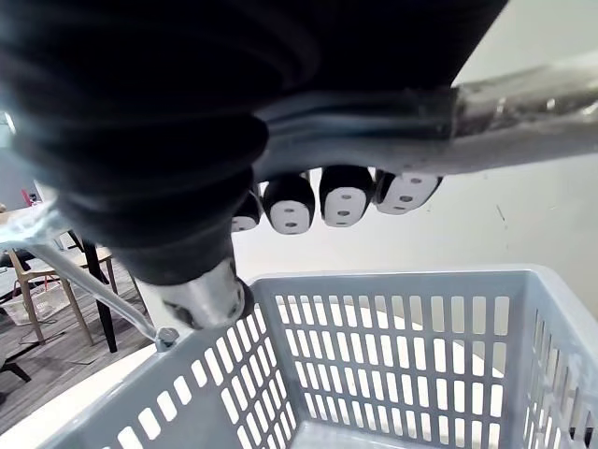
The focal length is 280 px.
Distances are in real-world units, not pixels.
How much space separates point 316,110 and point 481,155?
4.2 centimetres

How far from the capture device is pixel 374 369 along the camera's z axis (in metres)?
0.268

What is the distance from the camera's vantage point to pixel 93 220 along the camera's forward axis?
5.7 centimetres

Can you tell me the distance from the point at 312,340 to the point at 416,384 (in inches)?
4.03

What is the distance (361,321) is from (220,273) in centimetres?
22.0

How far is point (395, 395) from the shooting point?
27.3 centimetres

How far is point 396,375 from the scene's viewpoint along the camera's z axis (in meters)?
0.254

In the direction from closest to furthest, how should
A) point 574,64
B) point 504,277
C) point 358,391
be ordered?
point 574,64 < point 504,277 < point 358,391

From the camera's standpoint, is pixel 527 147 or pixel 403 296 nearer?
pixel 527 147

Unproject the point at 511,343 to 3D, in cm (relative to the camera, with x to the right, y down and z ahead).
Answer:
(16.2, 8.0, 20.7)

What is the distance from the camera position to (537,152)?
6.5 cm

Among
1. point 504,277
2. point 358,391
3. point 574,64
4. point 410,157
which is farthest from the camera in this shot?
point 358,391

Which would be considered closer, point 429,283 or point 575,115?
point 575,115

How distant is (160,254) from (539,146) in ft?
0.291

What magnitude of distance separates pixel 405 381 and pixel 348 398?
0.069m

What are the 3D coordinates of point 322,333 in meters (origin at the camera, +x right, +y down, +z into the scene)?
(0.032, 0.100, 0.288)

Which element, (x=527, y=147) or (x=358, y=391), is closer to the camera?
(x=527, y=147)

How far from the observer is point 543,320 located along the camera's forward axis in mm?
164

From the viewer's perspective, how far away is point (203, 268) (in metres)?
0.072

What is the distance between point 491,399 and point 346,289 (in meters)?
0.154

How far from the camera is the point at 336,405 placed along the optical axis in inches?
11.32

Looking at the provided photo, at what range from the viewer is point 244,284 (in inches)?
4.84

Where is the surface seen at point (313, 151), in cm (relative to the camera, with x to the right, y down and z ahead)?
(0.6, -2.4, 7.8)
